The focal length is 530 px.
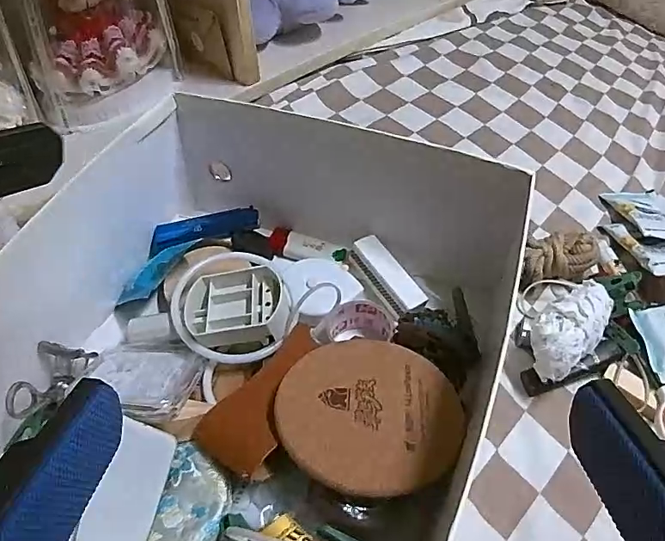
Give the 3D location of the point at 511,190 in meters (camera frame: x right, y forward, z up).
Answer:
(0.110, 0.310, 0.048)

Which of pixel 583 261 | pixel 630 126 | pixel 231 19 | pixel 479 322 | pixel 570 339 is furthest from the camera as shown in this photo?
pixel 630 126

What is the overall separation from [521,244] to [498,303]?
0.164ft

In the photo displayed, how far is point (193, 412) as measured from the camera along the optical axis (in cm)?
27.9

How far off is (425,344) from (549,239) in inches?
6.04

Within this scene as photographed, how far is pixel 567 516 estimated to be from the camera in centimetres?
27.5

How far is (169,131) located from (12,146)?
10.30 inches

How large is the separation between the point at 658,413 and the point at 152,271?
1.194 feet

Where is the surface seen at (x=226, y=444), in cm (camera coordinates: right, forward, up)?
(-5.5, 26.1, -9.0)

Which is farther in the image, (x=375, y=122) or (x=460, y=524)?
(x=375, y=122)

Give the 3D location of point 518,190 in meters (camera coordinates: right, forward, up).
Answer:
(0.113, 0.307, 0.048)

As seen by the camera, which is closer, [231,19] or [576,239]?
[576,239]

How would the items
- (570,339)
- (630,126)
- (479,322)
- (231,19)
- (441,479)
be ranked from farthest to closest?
1. (630,126)
2. (231,19)
3. (479,322)
4. (570,339)
5. (441,479)

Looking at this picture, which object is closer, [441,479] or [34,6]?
[441,479]

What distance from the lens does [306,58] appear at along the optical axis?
1.927ft

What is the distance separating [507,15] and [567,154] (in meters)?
0.347

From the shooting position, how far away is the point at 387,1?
71.2 cm

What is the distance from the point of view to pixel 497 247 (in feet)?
1.123

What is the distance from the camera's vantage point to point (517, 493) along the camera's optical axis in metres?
0.288

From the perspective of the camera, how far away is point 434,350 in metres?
0.318

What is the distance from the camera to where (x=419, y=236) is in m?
0.367

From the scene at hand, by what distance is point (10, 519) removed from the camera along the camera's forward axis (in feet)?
0.215

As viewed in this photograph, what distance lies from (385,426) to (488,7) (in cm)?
69.2
